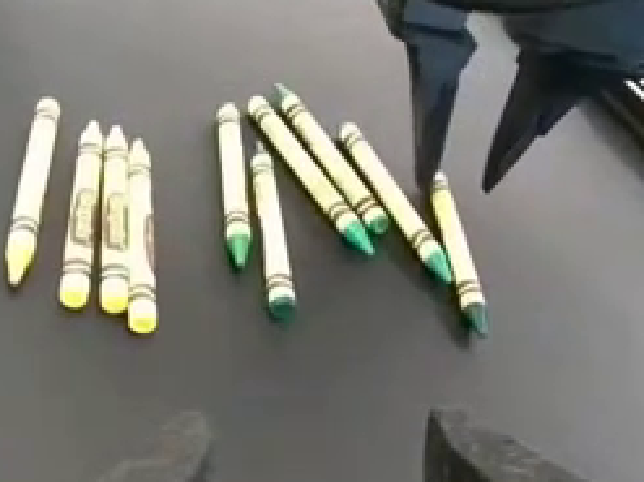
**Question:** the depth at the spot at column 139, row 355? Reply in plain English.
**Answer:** The z-distance from the camera to the spot at column 139, row 355 is 24.8 centimeters.

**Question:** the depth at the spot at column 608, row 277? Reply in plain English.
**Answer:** The z-distance from the camera to the spot at column 608, row 277 is 37.7 centimeters.

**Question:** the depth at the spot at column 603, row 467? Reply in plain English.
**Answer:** The z-distance from the camera to the spot at column 603, row 467 is 28.7 centimeters.

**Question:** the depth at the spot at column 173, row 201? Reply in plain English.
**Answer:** The z-distance from the camera to the spot at column 173, row 201 is 30.7 centimeters.

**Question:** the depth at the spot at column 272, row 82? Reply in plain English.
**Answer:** The z-distance from the camera to the spot at column 272, row 82 is 39.4 centimeters.

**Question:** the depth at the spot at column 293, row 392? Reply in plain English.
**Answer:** The z-distance from the camera to the spot at column 293, row 392 is 25.9 centimeters.

